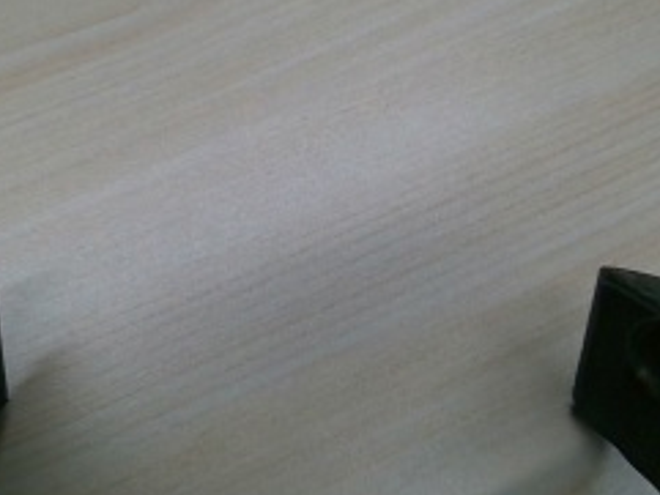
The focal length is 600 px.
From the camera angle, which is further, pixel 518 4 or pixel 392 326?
pixel 518 4

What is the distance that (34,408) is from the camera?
94 mm

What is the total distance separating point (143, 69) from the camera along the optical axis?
129 mm

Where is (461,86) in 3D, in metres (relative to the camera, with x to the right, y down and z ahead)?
(0.028, -0.035, 0.136)

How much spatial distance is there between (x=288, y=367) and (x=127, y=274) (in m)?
0.034

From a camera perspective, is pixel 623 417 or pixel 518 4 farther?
pixel 518 4

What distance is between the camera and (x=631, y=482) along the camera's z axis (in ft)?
0.331

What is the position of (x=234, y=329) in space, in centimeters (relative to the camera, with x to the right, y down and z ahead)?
(-1.7, 1.5, 10.4)

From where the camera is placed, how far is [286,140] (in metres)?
0.124

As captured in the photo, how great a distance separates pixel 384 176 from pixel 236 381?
0.051 m

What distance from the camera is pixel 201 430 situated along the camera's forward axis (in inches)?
3.77

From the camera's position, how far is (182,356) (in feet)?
0.332

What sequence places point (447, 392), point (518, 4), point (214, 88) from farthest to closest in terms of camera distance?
point (518, 4) > point (214, 88) > point (447, 392)

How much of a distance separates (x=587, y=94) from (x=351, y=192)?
58 millimetres

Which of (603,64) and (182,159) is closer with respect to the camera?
(182,159)

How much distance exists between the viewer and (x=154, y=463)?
92 millimetres

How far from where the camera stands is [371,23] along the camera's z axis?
0.142 meters

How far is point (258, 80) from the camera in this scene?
13.1cm

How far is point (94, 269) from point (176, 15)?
0.220ft

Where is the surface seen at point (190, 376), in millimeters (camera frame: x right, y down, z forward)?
(-24, 22, 100)

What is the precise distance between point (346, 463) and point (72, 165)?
7.8cm

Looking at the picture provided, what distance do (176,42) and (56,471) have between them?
0.095 metres

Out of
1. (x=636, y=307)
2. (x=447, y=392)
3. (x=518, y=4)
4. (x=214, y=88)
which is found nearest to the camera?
(x=636, y=307)
